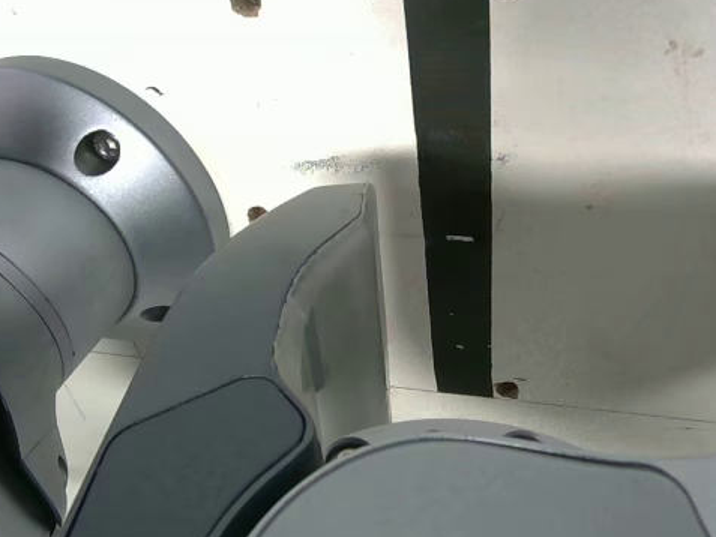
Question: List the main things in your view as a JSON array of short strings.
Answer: ["pale worn surface", "black stripe", "grey gripper parts", "round silver-grey flange", "small holes in the surface"]

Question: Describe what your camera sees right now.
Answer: A pale, worn surface with small holes and scuff marks fills the background, with a black stripe running down it from the top edge. Grey gripper parts take up the bottom of the view, and a round silver-grey flange with recessed holes is at the left. No loose objects are visible on the surface.

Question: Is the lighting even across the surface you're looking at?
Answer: No, bright areas and soft shadows.

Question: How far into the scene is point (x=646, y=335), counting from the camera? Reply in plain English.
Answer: It's roughly 7.0 in from the lens.

